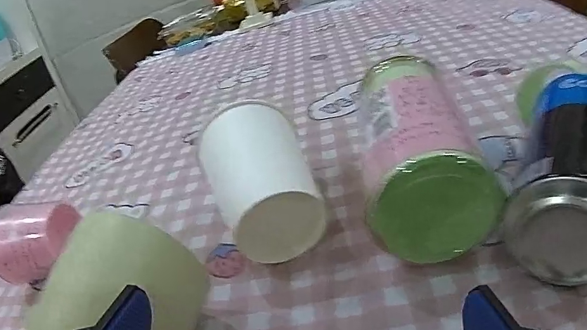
Determine whether the white paper cup at <267, 193> is wider than 100 millimeters. Answer: No
depth from camera for the white paper cup at <267, 193> Answer: ~193 millimeters
